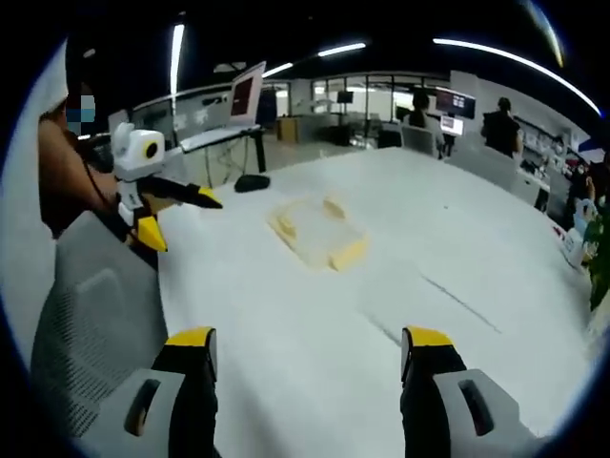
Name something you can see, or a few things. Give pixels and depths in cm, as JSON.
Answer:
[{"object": "table", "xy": [400, 248], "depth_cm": 30.3}, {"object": "container", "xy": [316, 232], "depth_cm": 34.3}]

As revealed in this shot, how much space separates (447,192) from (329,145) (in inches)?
177.59

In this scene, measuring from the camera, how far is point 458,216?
1.259 feet

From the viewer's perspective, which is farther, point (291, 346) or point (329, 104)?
point (329, 104)

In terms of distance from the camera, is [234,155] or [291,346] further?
[234,155]

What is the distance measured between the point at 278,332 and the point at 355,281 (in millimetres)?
117

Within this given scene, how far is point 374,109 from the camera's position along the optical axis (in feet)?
14.73

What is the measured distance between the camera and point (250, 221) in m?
0.38

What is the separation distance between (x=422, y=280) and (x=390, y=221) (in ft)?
0.50

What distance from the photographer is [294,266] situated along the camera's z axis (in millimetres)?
280

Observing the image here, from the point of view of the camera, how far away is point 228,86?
423.6cm

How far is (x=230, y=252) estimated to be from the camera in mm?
308

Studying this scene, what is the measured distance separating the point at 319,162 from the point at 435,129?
1648 millimetres

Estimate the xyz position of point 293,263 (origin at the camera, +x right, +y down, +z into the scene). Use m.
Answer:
(-0.022, 0.041, 0.285)

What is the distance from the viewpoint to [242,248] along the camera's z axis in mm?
315

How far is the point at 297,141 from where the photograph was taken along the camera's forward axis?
15.153 feet

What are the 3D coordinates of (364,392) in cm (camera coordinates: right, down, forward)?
(5.2, 14.5, 13.9)

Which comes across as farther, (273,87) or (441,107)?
(273,87)
